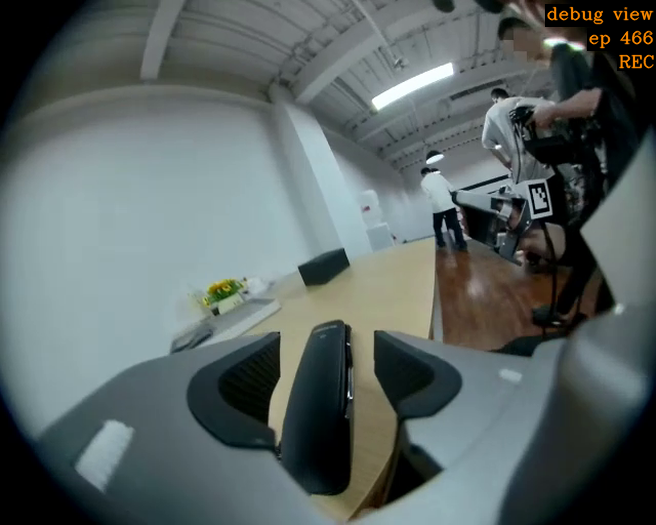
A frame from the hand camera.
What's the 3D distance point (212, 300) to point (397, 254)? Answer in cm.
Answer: 87.1 cm
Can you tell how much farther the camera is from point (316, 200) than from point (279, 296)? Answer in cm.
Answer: 71.1 cm
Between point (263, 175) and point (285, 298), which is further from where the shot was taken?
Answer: Point (263, 175)
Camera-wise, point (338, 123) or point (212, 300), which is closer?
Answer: Point (212, 300)
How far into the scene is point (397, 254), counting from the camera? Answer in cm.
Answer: 61.9 cm
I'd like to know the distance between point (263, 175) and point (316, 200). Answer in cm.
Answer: 51.0 cm
